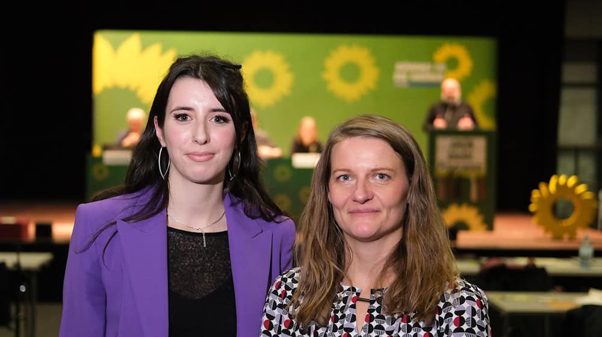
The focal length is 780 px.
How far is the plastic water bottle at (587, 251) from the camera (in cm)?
543.0
